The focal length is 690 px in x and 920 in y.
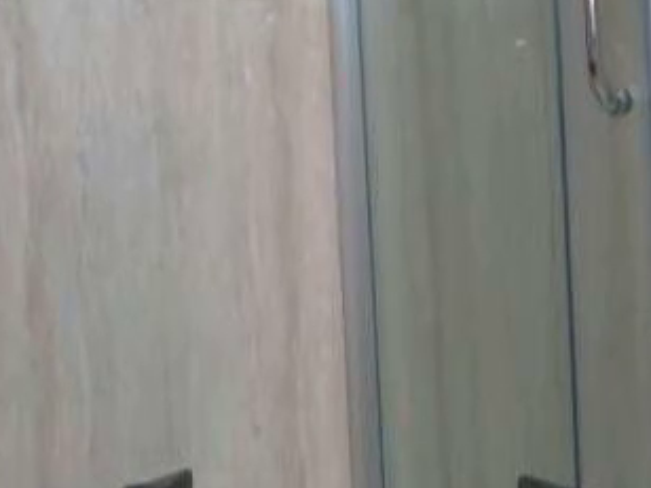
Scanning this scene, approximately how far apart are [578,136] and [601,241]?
77mm

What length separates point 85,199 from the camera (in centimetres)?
81.9

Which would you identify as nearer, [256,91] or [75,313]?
[75,313]

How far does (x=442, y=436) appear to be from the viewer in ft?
3.007

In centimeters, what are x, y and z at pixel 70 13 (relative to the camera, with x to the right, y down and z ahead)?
(-30.1, -20.4, 82.0)

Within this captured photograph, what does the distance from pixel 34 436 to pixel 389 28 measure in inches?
24.11

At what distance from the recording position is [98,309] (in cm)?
82.0

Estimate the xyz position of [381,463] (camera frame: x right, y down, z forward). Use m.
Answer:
(0.076, 0.225, 0.939)

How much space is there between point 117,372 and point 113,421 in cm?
4.4

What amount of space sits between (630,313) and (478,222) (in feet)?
0.681

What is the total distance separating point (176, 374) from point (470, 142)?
0.414m

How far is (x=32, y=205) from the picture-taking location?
0.793m

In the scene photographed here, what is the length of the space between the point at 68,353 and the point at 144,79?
10.47 inches

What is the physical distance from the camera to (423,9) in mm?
964

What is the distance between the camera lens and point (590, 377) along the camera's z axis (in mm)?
649

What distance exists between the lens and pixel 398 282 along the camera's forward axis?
0.954 meters

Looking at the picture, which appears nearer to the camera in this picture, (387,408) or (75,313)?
(75,313)

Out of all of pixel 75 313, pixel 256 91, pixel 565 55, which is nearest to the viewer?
pixel 565 55

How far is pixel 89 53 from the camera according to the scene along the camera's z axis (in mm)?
828

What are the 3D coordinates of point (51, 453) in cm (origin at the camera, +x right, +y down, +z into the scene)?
(-31.6, 18.1, 79.1)

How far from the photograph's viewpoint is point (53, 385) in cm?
79.5

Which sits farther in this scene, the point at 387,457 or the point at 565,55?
the point at 387,457

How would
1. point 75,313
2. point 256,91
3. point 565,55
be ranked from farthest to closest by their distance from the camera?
1. point 256,91
2. point 75,313
3. point 565,55
